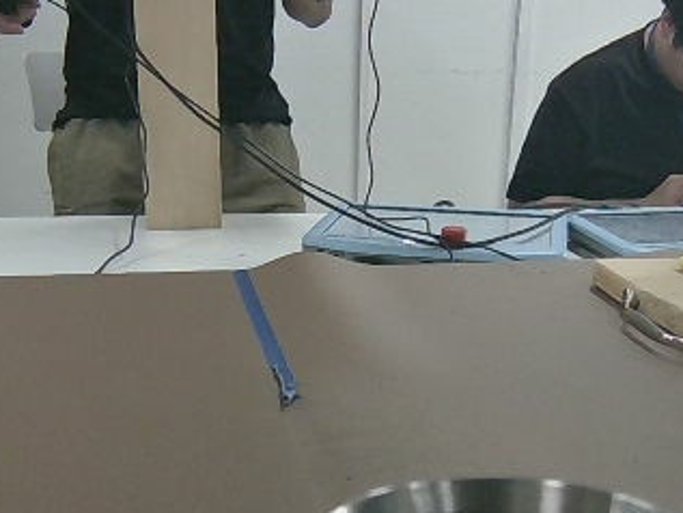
Query: What's the depth to the point at (197, 371)?
A: 0.250 m
B: 0.518 m
Result: B
Query: Tell me the depth offset from the point at (623, 470) to the point at (356, 255).
A: 2.003 m
B: 1.193 m
C: 0.423 m
D: 0.710 m
Result: D
Query: Find the depth of the point at (266, 91).
A: 1.033 m
B: 1.725 m
Result: B
Query: what is distance of the point at (638, 330) to the camera
A: 0.580 m
B: 0.280 m
Result: A
Query: Let me know the depth of the point at (363, 80).
A: 1.448 m
B: 2.634 m
Result: B
Query: How much distance separates the camera from the point at (447, 78)?
A: 4.653 m
B: 2.683 m
Result: B
